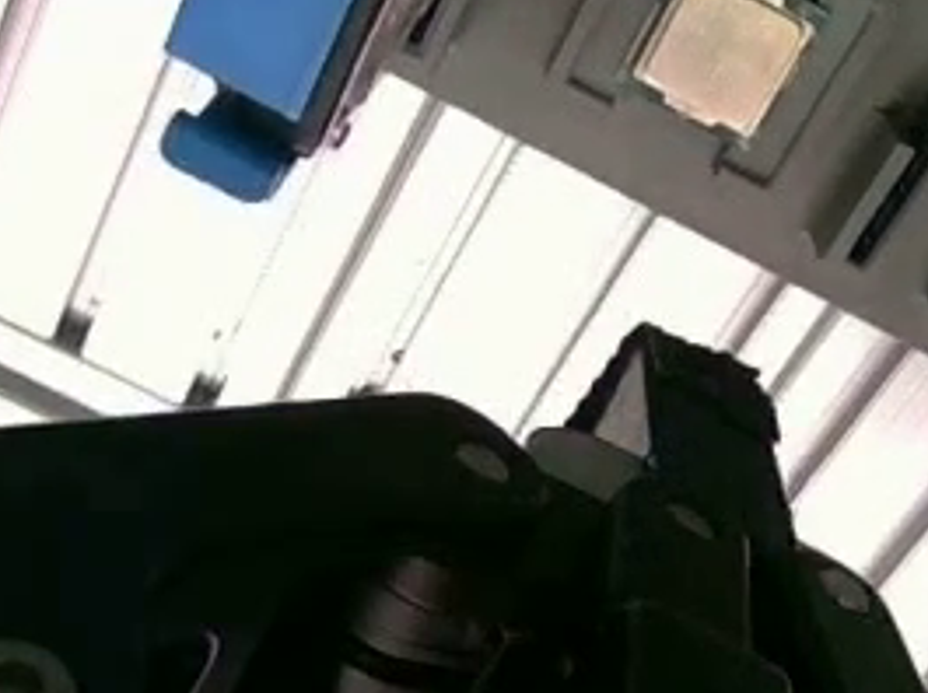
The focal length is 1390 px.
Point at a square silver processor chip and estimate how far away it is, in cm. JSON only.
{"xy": [719, 54], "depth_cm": 32.3}
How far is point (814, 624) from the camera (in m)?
0.124
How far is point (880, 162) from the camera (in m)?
0.327
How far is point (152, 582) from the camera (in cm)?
8.7
